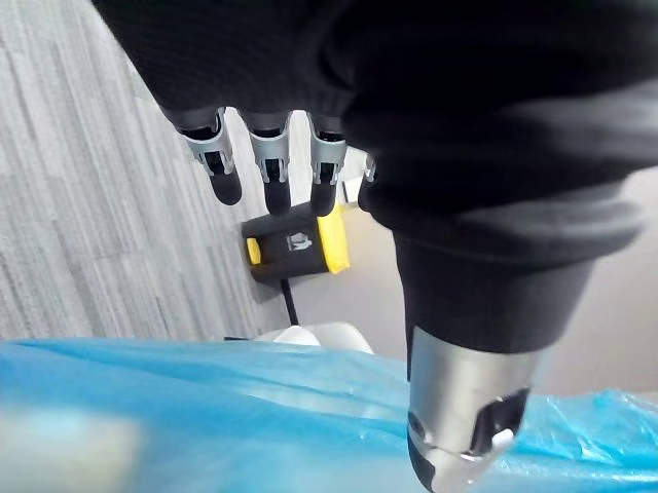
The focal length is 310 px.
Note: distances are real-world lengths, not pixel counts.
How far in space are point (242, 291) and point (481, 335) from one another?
1.282 m

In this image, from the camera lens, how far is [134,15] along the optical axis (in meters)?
0.055

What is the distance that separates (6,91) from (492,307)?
37.27 inches

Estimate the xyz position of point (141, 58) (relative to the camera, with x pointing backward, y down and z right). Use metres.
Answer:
(-0.067, -0.043, -0.042)

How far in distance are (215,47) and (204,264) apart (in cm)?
111.2

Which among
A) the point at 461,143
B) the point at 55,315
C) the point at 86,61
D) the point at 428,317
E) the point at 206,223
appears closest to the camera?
the point at 461,143

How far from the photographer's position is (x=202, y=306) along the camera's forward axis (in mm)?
1035

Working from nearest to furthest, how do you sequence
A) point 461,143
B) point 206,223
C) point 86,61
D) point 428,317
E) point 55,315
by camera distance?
point 461,143 → point 428,317 → point 55,315 → point 86,61 → point 206,223

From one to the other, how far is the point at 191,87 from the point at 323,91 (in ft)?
0.109

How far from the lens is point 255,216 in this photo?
1.465 metres

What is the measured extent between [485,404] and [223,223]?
4.112ft

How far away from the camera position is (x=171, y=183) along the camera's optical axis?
989 mm

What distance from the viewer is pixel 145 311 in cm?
83.4

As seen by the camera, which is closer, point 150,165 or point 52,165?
point 52,165

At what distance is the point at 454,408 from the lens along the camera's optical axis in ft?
0.255

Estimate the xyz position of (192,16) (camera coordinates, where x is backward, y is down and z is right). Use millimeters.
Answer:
(-54, -41, -25)

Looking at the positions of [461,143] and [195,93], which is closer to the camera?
[461,143]

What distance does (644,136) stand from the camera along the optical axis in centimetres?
4.3

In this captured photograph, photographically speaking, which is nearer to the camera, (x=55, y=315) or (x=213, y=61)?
(x=213, y=61)

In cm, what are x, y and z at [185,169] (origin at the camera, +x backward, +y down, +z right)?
(-106.2, -29.3, -51.7)

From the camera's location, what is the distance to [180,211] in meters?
1.011

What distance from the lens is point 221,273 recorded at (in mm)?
1159

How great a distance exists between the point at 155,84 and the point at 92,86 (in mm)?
997
